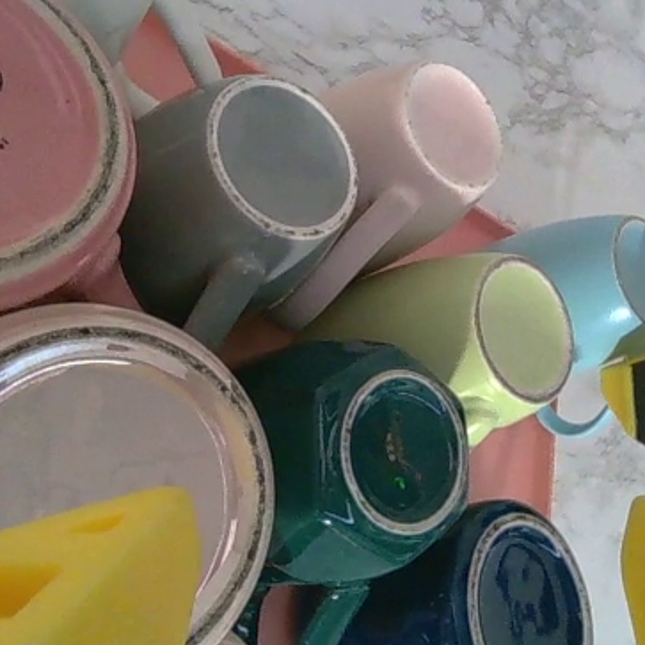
Q: To help someone find the light blue mug near (612, 269), should I tell them to look left of the teal mug near (366, 439) in the image?
(A) yes (B) no
A: B
Q: Of the lime green mug near (482, 318) and the light blue mug near (612, 269), how many sit further left in the photo than the light blue mug near (612, 269): one or none?
(A) none (B) one
A: B
Q: To approach the teal mug near (366, 439) from the side facing the lime green mug near (482, 318), do I come in from the right or left, in the camera view?
(A) right (B) left
A: A
Q: If a horizontal line sweeps up the photo from its bottom edge, which would it touch first, the lime green mug near (482, 318) or the teal mug near (366, 439)?
(A) the teal mug (B) the lime green mug
A: A
Q: To get the light blue mug near (612, 269) sharp after focusing on the teal mug near (366, 439), would the focus have to move farther out?
(A) no (B) yes
A: B
